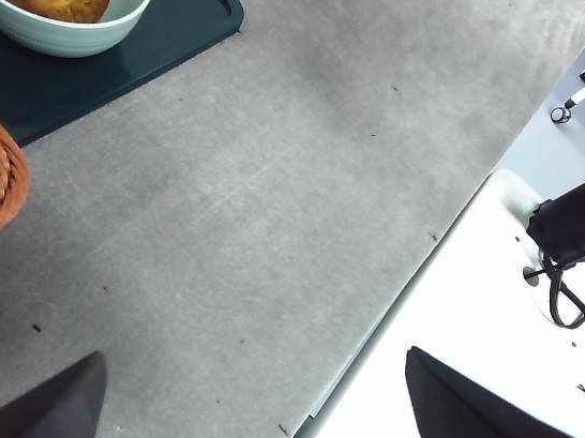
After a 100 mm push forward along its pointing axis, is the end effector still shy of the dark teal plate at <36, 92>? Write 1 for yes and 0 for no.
1
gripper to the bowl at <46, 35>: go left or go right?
Left, as far as I can tell.
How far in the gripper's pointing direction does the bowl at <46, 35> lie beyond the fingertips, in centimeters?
Estimated 22.3 cm.
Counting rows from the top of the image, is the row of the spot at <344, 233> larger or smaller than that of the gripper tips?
The row number is smaller for the spot at <344, 233>.
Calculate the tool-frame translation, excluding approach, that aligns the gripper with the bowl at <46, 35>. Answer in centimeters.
Go 13.1 cm left and 8.7 cm up.
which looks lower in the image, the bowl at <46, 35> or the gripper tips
In the image, the gripper tips appear lower than the bowl at <46, 35>.
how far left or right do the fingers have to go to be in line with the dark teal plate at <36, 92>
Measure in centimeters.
14.8 cm left, more or less.
